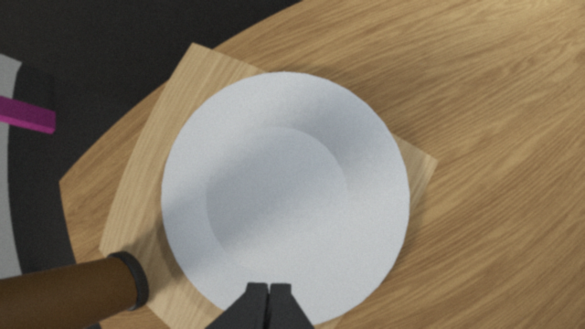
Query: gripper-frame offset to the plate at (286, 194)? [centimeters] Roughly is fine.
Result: 0 centimeters to the right, then 0 centimeters up, then 15 centimeters forward
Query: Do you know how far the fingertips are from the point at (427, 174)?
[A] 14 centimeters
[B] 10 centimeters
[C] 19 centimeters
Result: C
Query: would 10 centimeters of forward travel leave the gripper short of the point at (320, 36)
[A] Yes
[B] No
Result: A
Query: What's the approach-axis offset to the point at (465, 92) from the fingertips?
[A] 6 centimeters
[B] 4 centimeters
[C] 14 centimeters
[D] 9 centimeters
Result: C
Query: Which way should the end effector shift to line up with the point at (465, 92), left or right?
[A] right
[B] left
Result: A
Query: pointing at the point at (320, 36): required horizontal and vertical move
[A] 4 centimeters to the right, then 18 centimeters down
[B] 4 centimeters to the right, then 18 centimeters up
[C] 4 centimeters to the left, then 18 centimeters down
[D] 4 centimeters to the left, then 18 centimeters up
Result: B
